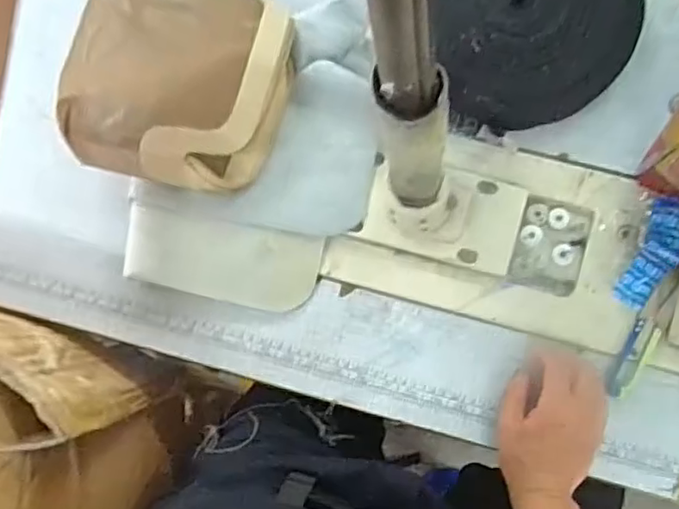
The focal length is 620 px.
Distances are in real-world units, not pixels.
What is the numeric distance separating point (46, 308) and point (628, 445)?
583 mm

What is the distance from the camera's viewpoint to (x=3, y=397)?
514 mm

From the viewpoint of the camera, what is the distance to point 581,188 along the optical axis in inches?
24.18

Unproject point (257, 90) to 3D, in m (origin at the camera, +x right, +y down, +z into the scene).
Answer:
(-0.071, -0.146, 0.625)

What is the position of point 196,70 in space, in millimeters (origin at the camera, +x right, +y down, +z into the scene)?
(-125, -161, 627)

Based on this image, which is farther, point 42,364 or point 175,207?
point 175,207

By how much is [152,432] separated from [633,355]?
506 mm

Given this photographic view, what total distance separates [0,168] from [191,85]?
0.240m

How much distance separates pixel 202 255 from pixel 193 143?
0.102 metres

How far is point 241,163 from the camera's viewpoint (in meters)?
0.652

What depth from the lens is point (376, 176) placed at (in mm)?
630

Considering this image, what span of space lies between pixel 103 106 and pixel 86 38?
0.267 feet

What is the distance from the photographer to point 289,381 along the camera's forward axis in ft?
2.022

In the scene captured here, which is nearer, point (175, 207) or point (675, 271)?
point (675, 271)

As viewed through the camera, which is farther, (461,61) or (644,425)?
(461,61)

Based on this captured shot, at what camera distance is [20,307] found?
666mm

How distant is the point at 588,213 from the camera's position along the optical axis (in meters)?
0.603

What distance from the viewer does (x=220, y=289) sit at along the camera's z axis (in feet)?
2.065

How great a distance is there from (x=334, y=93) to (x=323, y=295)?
199mm

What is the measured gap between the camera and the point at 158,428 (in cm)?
70.2

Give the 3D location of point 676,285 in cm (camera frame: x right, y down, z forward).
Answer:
(32.2, 2.8, 56.1)
